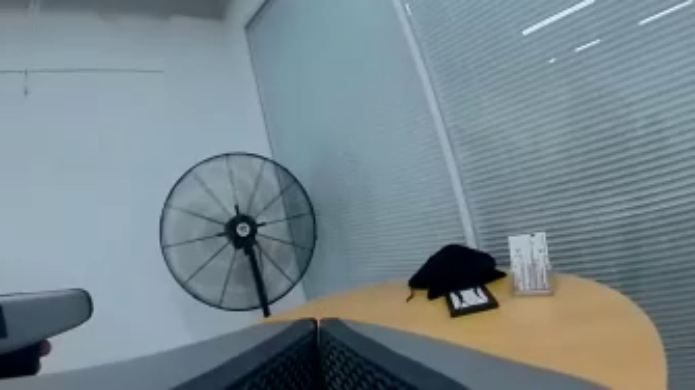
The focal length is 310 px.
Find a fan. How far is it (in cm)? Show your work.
Location: (235, 223)
Endpoints: (212, 306), (262, 156)
Size in the image = √((262 − 212)² + (306 − 156)²) = 158 px
Real size ≈ 77.2 cm
Depth = focal length × real size ÷ size in the image = 310 × 77.2 ÷ 158 = 151.5 cm
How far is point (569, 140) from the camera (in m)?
0.781
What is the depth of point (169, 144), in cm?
173.6
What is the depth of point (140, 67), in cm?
176.5
